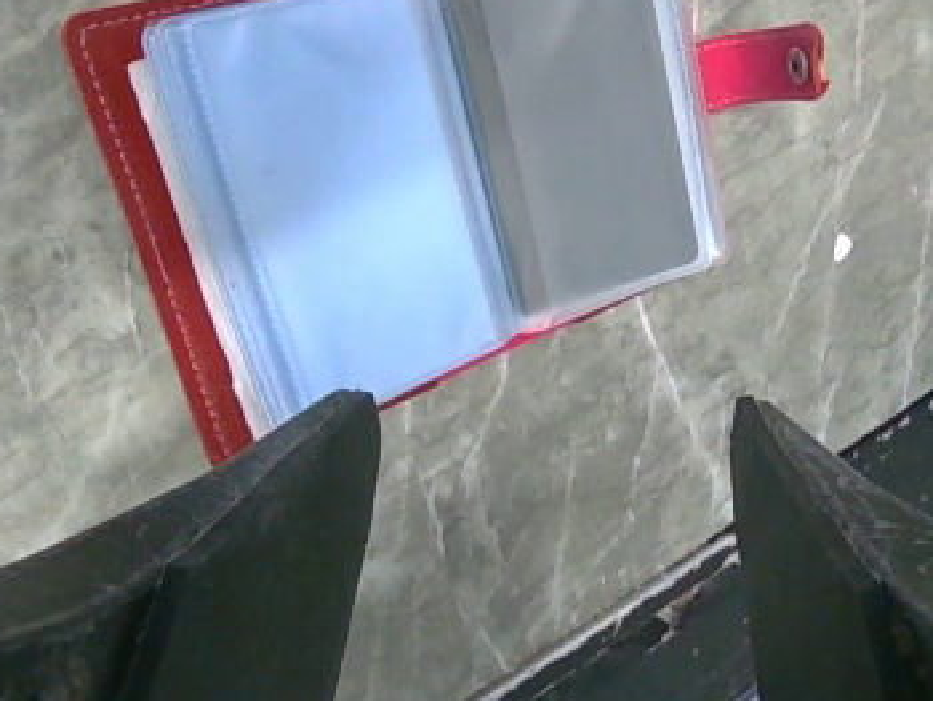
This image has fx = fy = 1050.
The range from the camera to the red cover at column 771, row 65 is two hundred ninety-seven millimetres.
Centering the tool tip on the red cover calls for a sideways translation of forty-seven millimetres to the right.
